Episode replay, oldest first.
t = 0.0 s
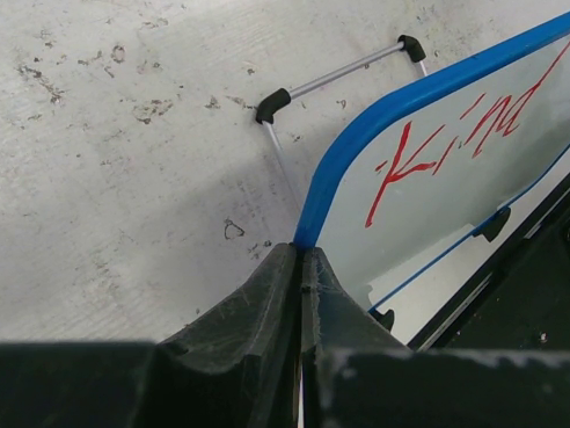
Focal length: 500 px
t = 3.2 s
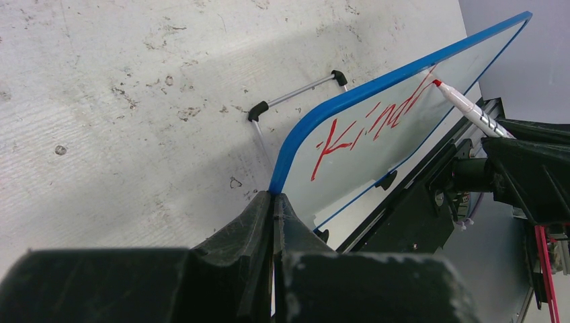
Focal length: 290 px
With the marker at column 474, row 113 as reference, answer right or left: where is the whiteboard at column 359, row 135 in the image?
left
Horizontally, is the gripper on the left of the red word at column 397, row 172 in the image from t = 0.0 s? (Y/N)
Y
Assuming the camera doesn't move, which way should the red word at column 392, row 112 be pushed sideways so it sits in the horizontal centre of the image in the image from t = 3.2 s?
left
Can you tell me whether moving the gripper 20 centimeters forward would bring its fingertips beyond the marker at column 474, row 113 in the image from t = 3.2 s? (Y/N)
Y
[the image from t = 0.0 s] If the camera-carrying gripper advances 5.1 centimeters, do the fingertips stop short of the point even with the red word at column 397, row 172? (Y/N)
N
